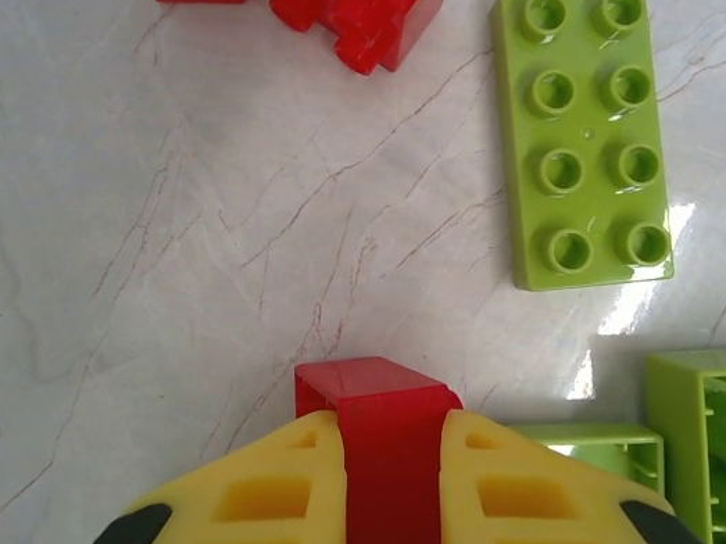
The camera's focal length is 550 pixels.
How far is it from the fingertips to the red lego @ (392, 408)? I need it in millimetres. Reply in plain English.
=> The distance from the fingertips to the red lego @ (392, 408) is 13 mm.
